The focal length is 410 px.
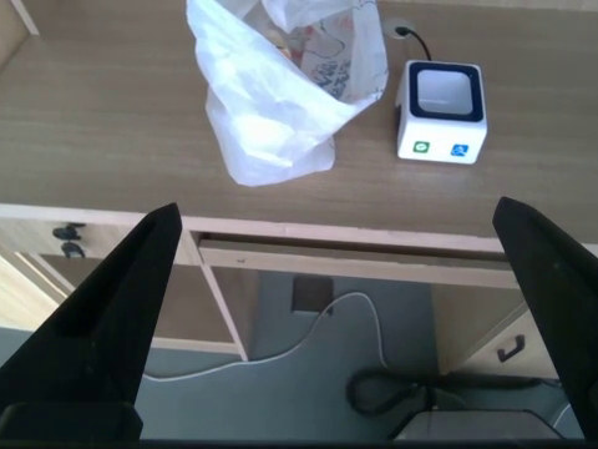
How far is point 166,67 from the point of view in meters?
0.617

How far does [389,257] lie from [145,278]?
0.482m

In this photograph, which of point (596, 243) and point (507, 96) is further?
point (507, 96)

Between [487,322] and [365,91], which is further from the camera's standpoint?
[487,322]

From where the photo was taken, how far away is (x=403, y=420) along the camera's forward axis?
39.44 inches

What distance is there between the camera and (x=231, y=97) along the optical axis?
0.374m

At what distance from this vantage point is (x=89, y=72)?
608 mm

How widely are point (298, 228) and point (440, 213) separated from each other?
6.43 inches

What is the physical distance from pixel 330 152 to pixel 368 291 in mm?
771

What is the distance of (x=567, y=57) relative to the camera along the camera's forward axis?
0.648m

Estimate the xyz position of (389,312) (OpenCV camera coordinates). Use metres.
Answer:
(0.253, 0.249, 1.152)

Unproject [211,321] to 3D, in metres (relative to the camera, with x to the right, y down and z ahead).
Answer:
(-0.221, 0.244, 1.024)

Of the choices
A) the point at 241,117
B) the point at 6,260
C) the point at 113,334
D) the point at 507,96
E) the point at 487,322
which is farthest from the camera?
the point at 487,322

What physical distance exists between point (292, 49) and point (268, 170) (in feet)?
0.869

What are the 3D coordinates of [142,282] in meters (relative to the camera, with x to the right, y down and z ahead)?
(-0.039, 0.014, 0.101)

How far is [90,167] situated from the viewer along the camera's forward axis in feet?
1.648

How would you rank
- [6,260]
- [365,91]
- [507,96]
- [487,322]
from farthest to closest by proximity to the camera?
[487,322] → [6,260] → [507,96] → [365,91]

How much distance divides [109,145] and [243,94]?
248 mm

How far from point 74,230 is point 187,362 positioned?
67.8cm

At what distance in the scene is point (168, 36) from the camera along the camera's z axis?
2.179ft

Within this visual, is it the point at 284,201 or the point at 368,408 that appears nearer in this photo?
the point at 284,201

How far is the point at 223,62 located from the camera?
360 mm

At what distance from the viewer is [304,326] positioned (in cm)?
113.1
